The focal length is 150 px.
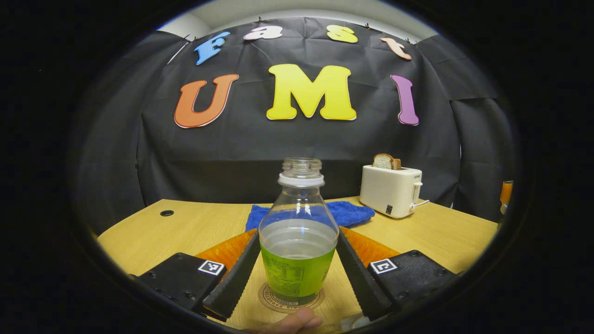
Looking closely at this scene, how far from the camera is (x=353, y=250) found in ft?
0.300

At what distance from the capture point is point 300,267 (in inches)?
3.53

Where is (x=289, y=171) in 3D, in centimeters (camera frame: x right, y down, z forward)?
(-0.5, 0.1, 11.1)

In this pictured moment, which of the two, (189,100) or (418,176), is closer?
(418,176)

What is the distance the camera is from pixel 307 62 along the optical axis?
461 mm

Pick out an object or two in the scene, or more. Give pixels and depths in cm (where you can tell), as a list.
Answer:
- blue cloth (341, 213): 35.1 cm
- uncapped water bottle (298, 241)
- wooden table (195, 227): 28.4 cm
- round coaster (266, 298)
- white toaster (389, 191): 35.7 cm

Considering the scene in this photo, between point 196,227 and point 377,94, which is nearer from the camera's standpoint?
point 196,227

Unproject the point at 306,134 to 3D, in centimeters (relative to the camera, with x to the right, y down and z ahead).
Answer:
(3.5, -13.6, 48.2)

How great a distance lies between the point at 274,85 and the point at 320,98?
0.594 feet

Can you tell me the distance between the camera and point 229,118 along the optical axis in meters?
0.455

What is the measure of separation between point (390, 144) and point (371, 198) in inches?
11.09

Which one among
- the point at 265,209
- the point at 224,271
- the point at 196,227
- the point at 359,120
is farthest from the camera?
the point at 359,120

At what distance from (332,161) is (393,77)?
1.884 feet

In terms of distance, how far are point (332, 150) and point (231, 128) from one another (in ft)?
1.180

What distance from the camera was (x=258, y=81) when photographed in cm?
45.8

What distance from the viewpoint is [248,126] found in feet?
1.511

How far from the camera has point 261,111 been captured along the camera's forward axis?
1.520 feet

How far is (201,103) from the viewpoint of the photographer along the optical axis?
1.458ft
